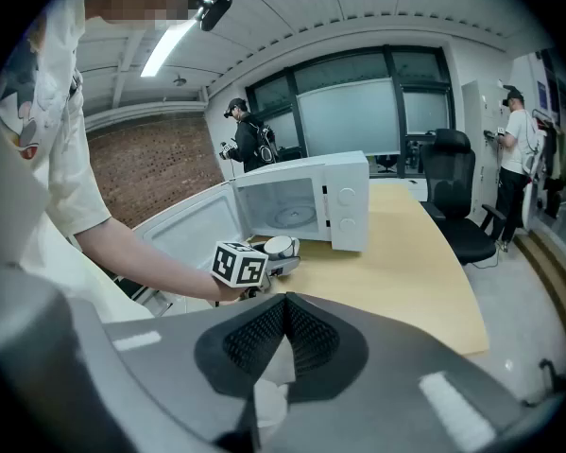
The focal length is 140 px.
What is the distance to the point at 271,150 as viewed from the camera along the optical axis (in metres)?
1.423

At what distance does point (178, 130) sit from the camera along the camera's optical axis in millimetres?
2086

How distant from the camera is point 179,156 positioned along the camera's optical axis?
7.366 feet

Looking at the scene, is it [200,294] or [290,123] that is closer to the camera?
[200,294]

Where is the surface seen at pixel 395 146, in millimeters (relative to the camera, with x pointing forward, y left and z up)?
(1620, -1672, 1208)

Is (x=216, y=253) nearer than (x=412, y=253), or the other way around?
(x=216, y=253)

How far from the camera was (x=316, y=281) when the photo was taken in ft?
1.131

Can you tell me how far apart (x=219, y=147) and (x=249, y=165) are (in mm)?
1957

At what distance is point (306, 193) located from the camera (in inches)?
27.24

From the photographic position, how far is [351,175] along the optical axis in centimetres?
27.9

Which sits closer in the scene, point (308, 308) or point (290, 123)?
point (308, 308)

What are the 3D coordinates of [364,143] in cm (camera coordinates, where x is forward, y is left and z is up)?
(182.0, -123.6, 128.0)

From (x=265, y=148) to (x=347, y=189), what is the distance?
135.9cm

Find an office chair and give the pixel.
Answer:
[461,205]

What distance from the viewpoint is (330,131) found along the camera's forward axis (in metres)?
1.952

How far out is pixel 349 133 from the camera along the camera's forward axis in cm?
184.5

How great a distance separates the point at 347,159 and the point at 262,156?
130.2 cm

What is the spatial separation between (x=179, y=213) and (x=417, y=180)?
3.039 meters
